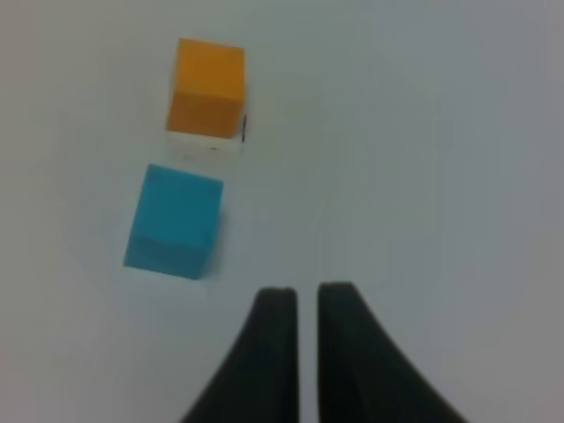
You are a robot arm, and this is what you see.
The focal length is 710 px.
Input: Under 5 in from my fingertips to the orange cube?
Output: No.
